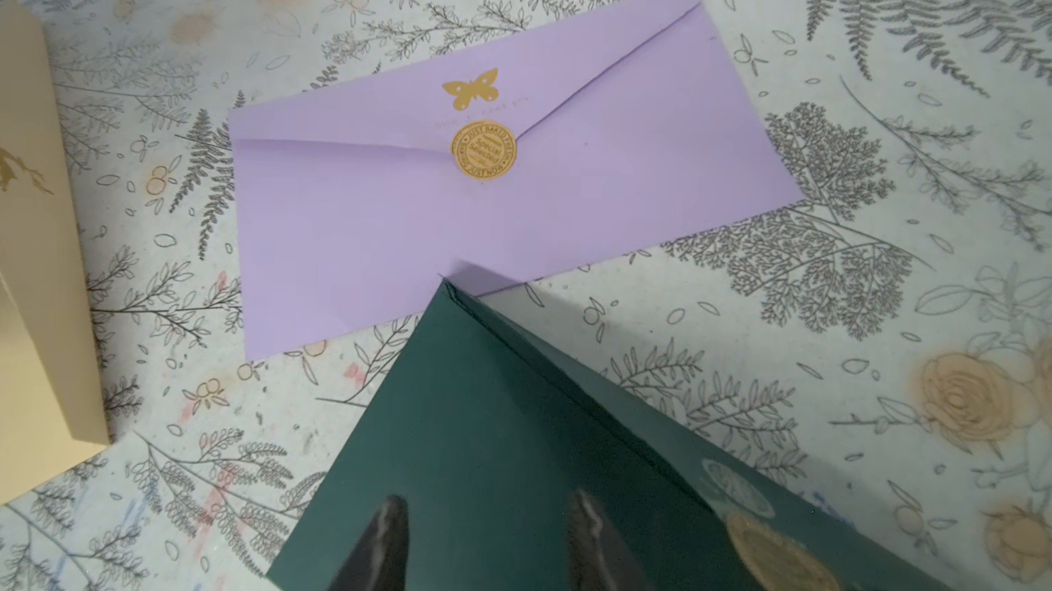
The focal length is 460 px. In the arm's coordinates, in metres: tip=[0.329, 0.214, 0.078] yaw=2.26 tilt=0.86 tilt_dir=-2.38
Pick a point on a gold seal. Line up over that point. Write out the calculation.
Gold seal: at (784, 574)
Spot straight below the gripper: (505, 500)
Offset right in the image ≈ 0.062 m
Offset up in the image ≈ -0.010 m
Image right, in the arm's axes = (cos(yaw), sin(yaw)) = (cos(2.26), sin(2.26)) = (-0.636, 0.772)
Image up, in the arm's axes = (-sin(yaw), cos(yaw)) = (-0.772, -0.636)
Move = offset right × image right + offset up × image up = 0.062 × (-0.636, 0.772) + (-0.010) × (-0.772, -0.636) = (-0.032, 0.054) m
Goal = tip + move = (0.329, 0.214) + (-0.032, 0.054) = (0.297, 0.268) m
Distance to move = √((-0.032)² + 0.054²) = 0.063 m
Already lined up (within 0.02 m)? 0.063 ≥ 0.02, so no
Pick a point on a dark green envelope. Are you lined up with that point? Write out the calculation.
Dark green envelope: at (512, 451)
Spot straight below the gripper: (505, 500)
Offset right in the image ≈ 0.003 m
Offset up in the image ≈ 0.014 m
Image right, in the arm's axes = (cos(yaw), sin(yaw)) = (cos(2.26), sin(2.26)) = (-0.636, 0.772)
Image up, in the arm's axes = (-sin(yaw), cos(yaw)) = (-0.772, -0.636)
Move = offset right × image right + offset up × image up = 0.003 × (-0.636, 0.772) + 0.014 × (-0.772, -0.636) = (-0.013, -0.007) m
Goal = tip + move = (0.329, 0.214) + (-0.013, -0.007) = (0.316, 0.207) m
Distance to move = √((-0.013)² + (-0.007)²) = 0.015 m
Lined up (within 0.02 m)? 0.015 < 0.02, so yes
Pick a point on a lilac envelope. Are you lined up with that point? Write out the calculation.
Lilac envelope: at (476, 216)
Spot straight below the gripper: (505, 500)
Offset right in the image ≈ -0.011 m
Offset up in the image ≈ 0.097 m
Image right, in the arm's axes = (cos(yaw), sin(yaw)) = (cos(2.26), sin(2.26)) = (-0.636, 0.772)
Image up, in the arm's axes = (-sin(yaw), cos(yaw)) = (-0.772, -0.636)
Move = offset right × image right + offset up × image up = -0.011 × (-0.636, 0.772) + 0.097 × (-0.772, -0.636) = (-0.068, -0.070) m
Goal = tip + move = (0.329, 0.214) + (-0.068, -0.070) = (0.261, 0.144) m
Distance to move = √((-0.068)² + (-0.070)²) = 0.098 m
Lined up (within 0.02 m)? 0.098 ≥ 0.02, so no
